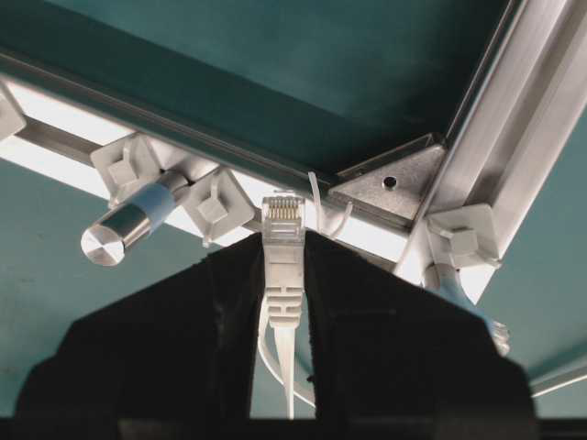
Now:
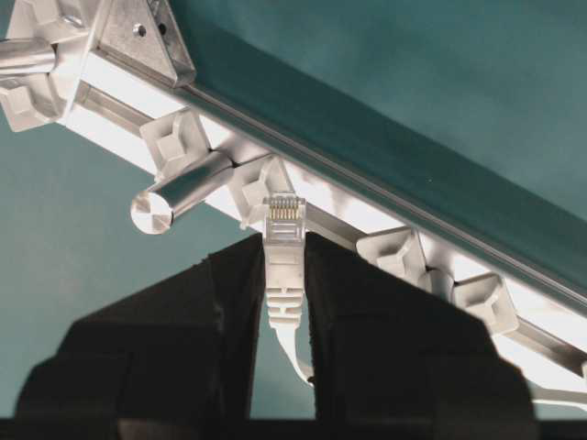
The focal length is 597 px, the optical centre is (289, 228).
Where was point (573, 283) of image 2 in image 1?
[117, 93]
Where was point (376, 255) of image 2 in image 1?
out of view
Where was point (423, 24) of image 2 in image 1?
out of view
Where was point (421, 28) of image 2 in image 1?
out of view
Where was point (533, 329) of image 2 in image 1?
[52, 129]
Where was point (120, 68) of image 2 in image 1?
out of view
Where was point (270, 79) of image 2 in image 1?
out of view
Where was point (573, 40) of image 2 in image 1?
out of view
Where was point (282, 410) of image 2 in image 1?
out of view
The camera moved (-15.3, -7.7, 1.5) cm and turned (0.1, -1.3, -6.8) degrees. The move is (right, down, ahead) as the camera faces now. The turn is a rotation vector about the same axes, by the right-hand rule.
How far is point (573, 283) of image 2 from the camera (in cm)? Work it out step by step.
Same point in image 1: (117, 93)
Lens distortion: small
With the camera's turn undone = (117, 93) rotated by (-0.1, 1.3, 6.8) degrees = (149, 76)
Disparity in x = 149 - 573 = -424 px
Pixels from centre = 149 - 289 = -140 px
Depth = (focal length · move right - pixels from centre · move ahead) / disparity = (597 · (-15.3) - (-140) · 1.5) / (-424) = (-9134.1 - (-210)) / (-424) = -8924.1 / (-424) = 21.0 cm
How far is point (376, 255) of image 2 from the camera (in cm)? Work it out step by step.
Same point in image 1: out of view, so can't triangulate
Depth ≈ 19.3 cm
